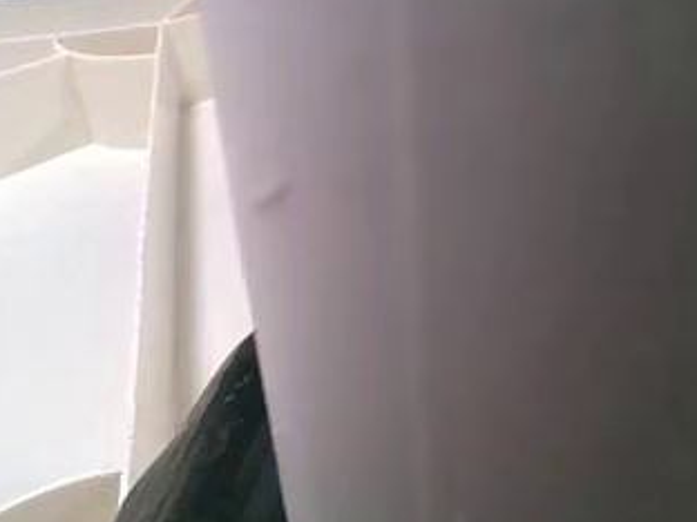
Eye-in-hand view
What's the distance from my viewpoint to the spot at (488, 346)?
Approximately 5.0 centimeters
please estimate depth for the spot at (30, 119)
Approximately 32.0 centimeters
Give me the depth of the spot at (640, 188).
Approximately 4.3 centimeters
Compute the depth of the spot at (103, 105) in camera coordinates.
Approximately 32.4 centimeters
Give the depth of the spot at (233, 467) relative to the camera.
Approximately 6.5 centimeters
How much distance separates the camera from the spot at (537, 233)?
Approximately 4.6 centimeters
